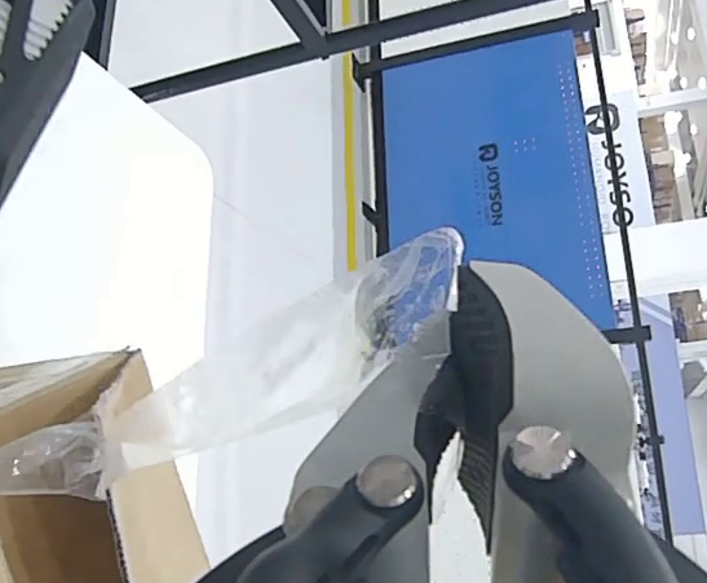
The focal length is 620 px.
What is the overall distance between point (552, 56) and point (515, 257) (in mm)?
959

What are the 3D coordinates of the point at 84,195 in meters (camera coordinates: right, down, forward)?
(-0.215, -0.069, 0.549)

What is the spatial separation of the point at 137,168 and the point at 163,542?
0.38 m

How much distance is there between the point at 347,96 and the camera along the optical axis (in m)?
2.91

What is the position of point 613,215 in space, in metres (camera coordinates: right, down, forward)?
(1.008, -0.265, 2.429)

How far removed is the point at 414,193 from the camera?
286.3 cm

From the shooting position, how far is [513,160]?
106.16 inches

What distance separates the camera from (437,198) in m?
2.81

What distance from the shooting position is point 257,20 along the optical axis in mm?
2218

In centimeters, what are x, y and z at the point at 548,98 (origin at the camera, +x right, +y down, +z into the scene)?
(81.5, -80.6, 268.9)

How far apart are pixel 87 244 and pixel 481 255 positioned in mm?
2226

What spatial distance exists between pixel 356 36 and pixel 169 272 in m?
0.35

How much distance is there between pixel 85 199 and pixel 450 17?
432 mm

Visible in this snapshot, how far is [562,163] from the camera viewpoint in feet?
8.51

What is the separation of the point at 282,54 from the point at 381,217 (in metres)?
2.16

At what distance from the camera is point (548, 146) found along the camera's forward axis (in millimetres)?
2640

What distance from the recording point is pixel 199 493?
169.6cm

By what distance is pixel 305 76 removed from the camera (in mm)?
2576
